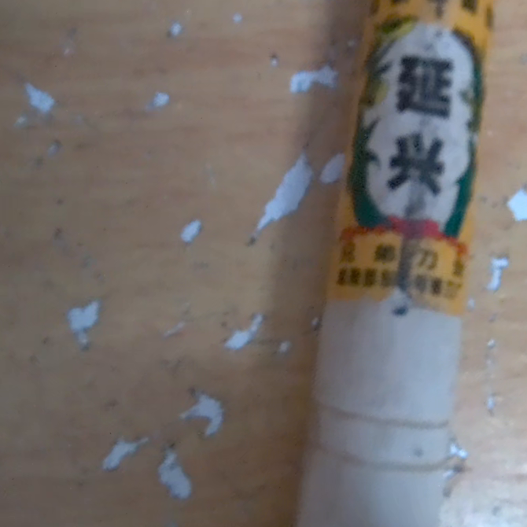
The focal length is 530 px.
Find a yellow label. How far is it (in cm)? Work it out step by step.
Position in the image: (410, 182)
Edge pixels: (362, 84), (484, 100)
Size in pixels = sqrt((484 - 362)^2 + (100 - 84)^2) = 123 px
Actual size ≈ 2.0 cm
Depth = focal length * actual size / size in pixels = 530 * 2.0 / 123 = 8.6 cm
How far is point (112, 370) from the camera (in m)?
0.092
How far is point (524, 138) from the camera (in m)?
0.103
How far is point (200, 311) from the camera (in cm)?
9.4
